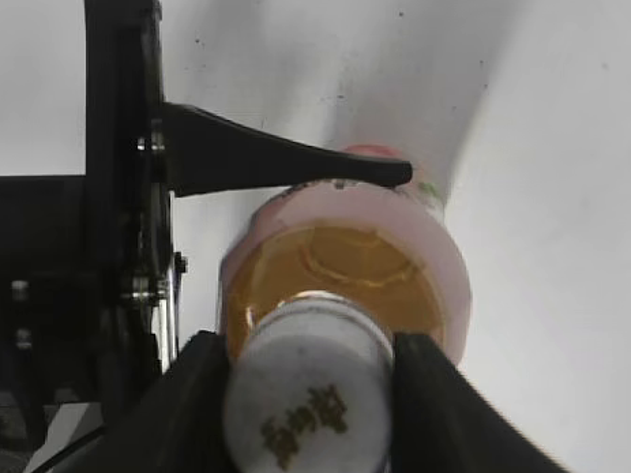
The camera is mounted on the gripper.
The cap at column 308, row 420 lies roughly 0.5 in from the fingertips.
